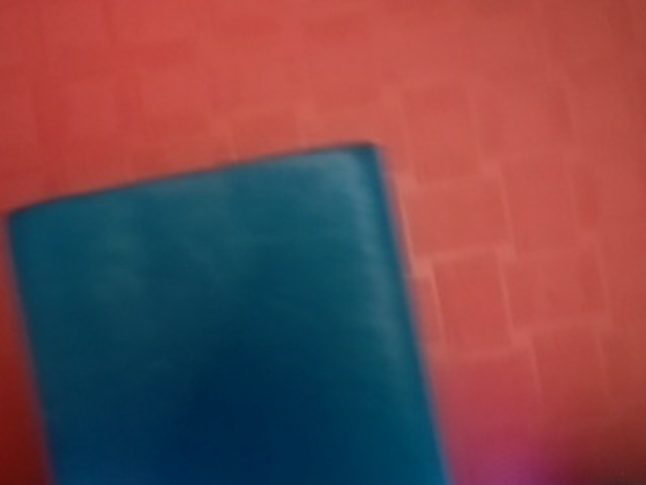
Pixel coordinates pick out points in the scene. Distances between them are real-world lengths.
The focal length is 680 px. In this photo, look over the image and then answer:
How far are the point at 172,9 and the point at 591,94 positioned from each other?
0.045m

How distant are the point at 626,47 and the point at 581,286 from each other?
0.026 m

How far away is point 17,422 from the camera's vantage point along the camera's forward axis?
64 millimetres

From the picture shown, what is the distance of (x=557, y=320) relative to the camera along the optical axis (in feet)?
0.232

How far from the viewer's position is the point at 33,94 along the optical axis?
6.7 cm

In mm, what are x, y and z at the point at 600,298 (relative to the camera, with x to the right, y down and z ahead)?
(29, 6, 72)

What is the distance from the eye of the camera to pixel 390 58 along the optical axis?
0.071 meters

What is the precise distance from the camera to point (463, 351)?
70mm

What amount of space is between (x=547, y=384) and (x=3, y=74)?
6.4 cm

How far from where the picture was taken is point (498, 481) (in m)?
0.069

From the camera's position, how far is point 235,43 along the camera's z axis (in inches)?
2.74

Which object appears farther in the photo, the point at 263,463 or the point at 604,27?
the point at 604,27

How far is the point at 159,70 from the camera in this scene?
0.225 feet

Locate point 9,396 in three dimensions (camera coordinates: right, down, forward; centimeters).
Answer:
(-3.1, 1.5, 6.4)

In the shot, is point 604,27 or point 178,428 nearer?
point 178,428

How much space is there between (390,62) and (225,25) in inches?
0.68

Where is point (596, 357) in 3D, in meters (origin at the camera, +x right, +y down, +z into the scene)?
(0.029, 0.012, 0.071)

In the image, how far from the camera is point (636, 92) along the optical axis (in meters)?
0.074
